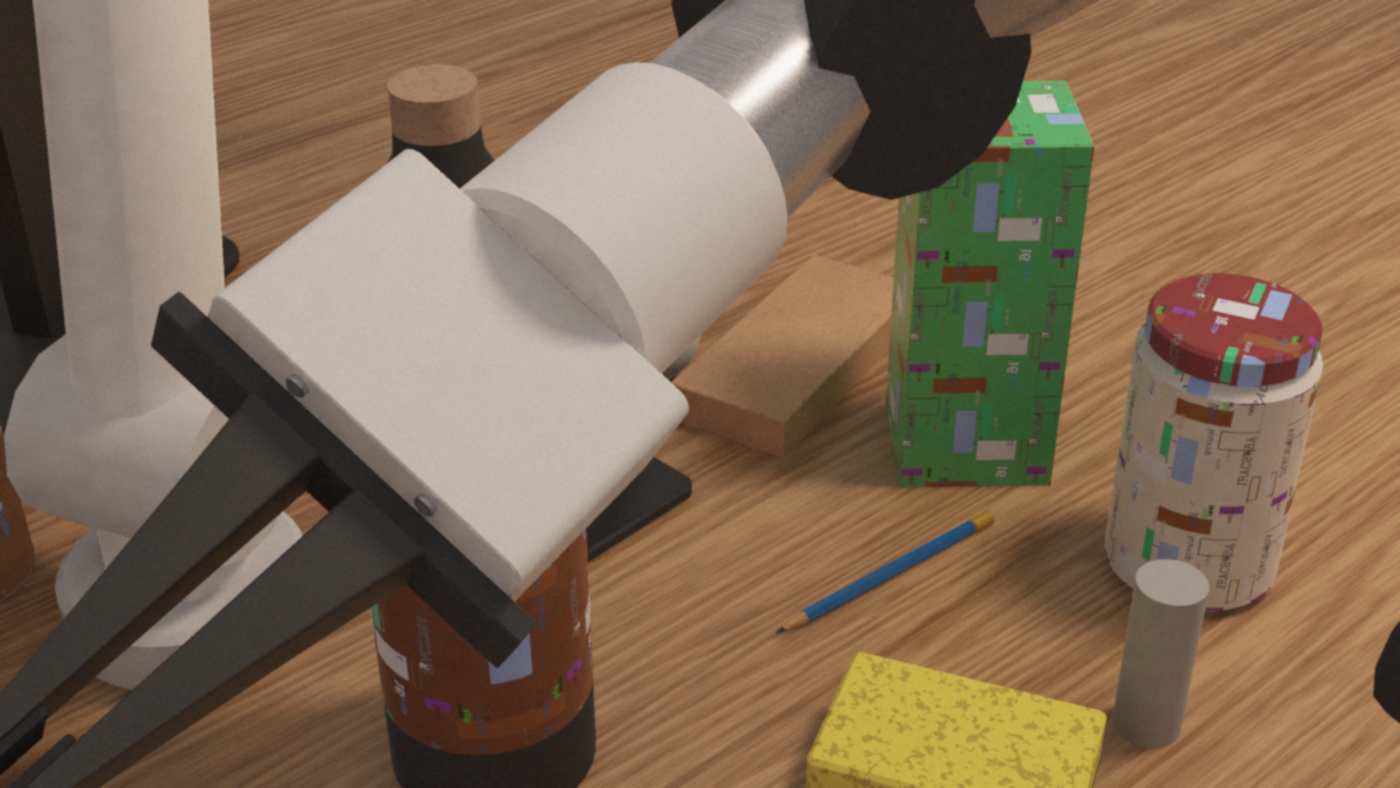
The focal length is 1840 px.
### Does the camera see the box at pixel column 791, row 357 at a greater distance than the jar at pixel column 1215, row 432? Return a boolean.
True

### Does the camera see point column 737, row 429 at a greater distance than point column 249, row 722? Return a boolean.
True

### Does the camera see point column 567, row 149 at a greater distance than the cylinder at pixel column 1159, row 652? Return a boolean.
False

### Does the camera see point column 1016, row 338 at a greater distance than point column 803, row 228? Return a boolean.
False

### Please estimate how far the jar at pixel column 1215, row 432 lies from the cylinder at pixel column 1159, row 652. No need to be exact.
4 in

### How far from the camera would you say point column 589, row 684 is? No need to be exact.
30 in

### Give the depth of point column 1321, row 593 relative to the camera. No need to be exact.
34 in

